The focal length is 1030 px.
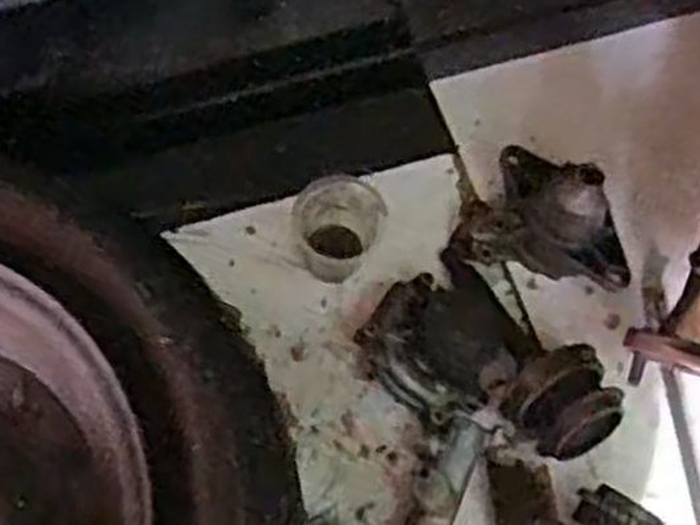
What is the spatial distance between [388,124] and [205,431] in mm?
358

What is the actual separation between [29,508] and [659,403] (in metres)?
0.473

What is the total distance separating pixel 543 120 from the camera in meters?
0.886

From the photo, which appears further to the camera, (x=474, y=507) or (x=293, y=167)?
(x=293, y=167)

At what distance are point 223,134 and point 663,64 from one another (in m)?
0.376

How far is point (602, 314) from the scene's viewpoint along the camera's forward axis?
83.4cm

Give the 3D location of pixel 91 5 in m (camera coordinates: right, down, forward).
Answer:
(-0.187, -0.186, 0.730)

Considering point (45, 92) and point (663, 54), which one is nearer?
point (45, 92)

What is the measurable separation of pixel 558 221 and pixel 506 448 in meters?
0.177

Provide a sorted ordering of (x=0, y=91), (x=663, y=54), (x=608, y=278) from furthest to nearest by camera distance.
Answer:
(x=663, y=54), (x=608, y=278), (x=0, y=91)

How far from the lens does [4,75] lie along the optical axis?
70.6cm

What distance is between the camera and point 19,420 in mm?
719

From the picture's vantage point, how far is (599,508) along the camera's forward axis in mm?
742

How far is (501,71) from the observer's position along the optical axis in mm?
909

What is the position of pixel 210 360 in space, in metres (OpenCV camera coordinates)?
(-0.089, 0.063, 0.656)

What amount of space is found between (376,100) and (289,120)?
77 millimetres

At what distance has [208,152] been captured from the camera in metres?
0.841

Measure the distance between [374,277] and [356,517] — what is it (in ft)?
0.626

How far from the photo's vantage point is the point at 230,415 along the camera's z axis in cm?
63.8

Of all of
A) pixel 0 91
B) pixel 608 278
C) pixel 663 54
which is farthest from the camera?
pixel 663 54

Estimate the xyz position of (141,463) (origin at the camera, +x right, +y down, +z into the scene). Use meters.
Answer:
(-0.126, 0.121, 0.615)

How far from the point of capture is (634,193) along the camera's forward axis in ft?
2.843
